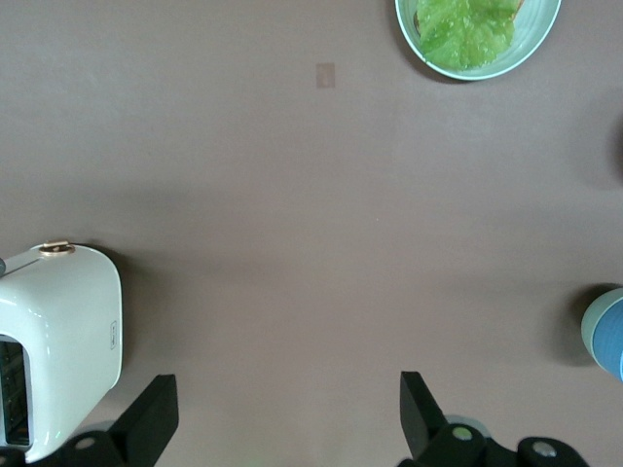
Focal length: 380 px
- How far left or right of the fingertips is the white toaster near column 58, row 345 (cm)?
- 27.0 cm to the left
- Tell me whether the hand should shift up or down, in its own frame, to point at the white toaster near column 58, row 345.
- down
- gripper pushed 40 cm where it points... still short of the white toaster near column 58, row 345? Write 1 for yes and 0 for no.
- 0
